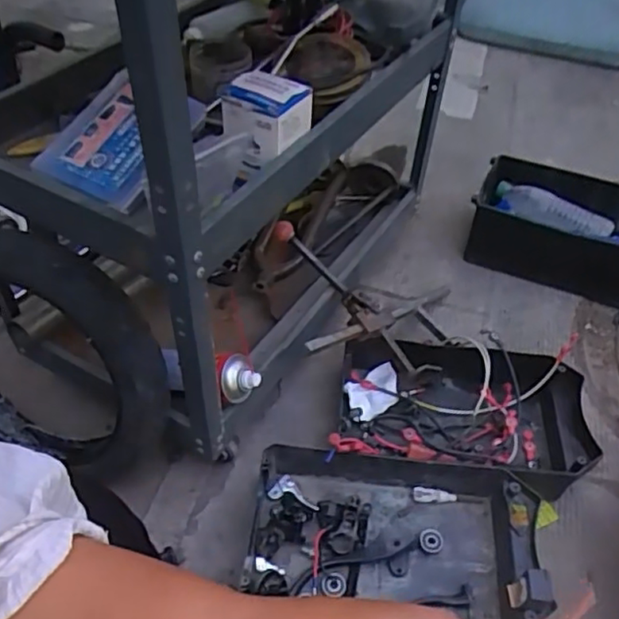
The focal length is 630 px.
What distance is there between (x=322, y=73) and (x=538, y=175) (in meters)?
0.633

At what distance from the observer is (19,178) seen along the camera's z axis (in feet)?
2.081

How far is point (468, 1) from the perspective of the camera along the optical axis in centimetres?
209.6

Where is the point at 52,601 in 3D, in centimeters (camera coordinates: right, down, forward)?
(-9.7, 11.0, 23.1)

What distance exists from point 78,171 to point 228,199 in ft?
0.561

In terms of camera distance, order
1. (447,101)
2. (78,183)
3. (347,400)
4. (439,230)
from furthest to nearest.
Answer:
(447,101)
(439,230)
(347,400)
(78,183)

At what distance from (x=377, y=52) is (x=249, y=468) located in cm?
60.4

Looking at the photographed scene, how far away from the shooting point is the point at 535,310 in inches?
45.35

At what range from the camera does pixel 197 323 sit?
0.637 meters

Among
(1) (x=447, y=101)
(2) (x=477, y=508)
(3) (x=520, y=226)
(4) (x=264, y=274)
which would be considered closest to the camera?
(2) (x=477, y=508)

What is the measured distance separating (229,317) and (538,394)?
0.510 metres

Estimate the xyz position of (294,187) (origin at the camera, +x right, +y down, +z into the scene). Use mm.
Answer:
(-16, -131, 685)

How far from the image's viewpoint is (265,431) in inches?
37.03

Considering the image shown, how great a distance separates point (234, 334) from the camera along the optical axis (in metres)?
1.016

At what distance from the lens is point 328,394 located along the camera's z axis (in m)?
0.957

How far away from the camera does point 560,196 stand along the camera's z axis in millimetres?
1249

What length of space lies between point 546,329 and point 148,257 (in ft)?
2.592

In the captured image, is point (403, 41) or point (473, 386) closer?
point (403, 41)

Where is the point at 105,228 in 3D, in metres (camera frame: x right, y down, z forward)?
(-0.194, -0.077, 0.603)

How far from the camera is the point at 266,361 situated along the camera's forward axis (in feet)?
2.869

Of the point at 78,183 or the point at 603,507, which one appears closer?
the point at 78,183

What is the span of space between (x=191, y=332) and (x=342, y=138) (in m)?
0.315

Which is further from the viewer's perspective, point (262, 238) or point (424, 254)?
point (424, 254)
